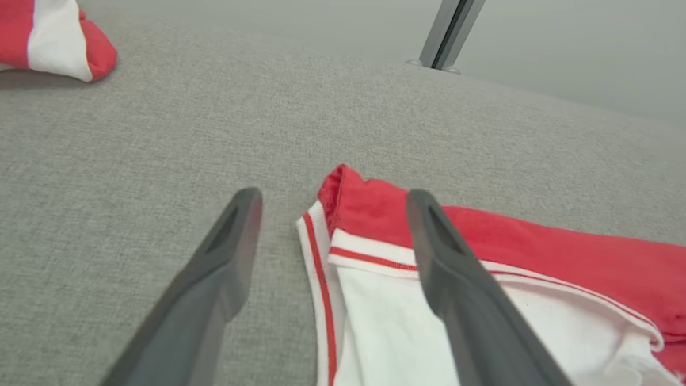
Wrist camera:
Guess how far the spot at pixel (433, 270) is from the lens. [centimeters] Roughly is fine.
Roughly 8 cm.
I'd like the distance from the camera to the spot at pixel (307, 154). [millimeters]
Roughly 249 mm from the viewpoint.
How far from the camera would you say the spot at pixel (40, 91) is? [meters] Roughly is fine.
It's 0.24 m away.
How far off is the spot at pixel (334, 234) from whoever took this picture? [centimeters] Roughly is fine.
Its depth is about 20 cm.
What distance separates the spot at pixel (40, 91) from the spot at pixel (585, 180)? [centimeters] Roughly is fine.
Looks like 39 cm.
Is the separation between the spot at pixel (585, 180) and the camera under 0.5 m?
yes
